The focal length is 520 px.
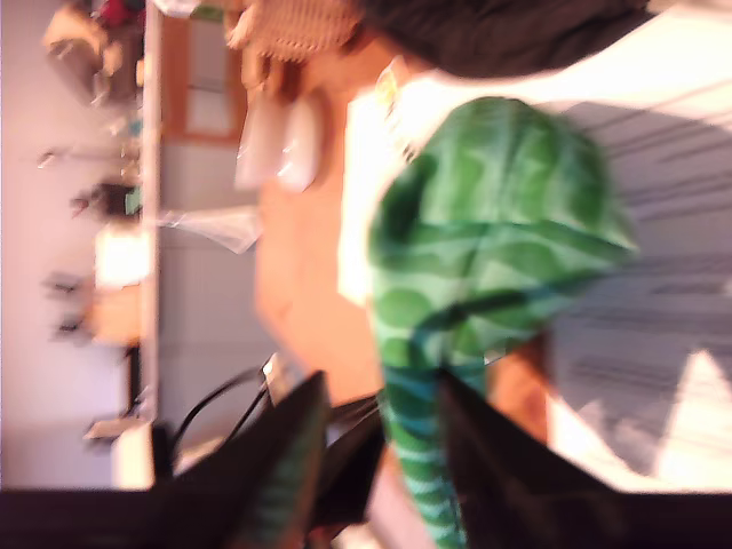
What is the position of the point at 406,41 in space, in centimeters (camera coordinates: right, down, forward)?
(2.5, -17.9, 39.5)

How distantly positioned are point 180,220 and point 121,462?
5.867ft

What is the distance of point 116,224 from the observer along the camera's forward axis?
2316mm

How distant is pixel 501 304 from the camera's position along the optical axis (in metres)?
0.12

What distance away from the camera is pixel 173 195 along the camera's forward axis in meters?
1.98

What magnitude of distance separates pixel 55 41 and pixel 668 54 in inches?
88.92

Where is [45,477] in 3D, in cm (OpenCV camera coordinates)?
(-151.0, 92.0, 238.3)

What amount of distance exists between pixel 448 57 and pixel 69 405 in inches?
101.73

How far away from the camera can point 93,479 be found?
2481 millimetres

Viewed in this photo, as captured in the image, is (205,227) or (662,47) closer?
(662,47)

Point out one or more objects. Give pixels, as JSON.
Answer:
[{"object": "cloth", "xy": [492, 263]}]

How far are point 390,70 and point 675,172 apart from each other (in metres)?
0.31

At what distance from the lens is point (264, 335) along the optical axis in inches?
87.09

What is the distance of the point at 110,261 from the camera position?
7.259 feet

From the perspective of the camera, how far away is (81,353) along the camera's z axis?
2.37m

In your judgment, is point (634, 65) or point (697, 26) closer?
point (697, 26)

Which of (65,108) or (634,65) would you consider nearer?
(634,65)

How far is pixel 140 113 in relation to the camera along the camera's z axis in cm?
226.7
